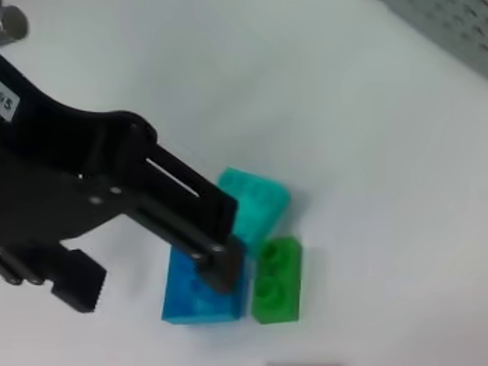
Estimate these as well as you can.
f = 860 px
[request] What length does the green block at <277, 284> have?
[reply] I make the green block at <277, 284> about 3.3 cm.
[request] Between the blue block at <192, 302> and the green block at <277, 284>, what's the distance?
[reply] approx 3.6 cm
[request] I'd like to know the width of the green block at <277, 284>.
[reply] I'd estimate 1.7 cm.
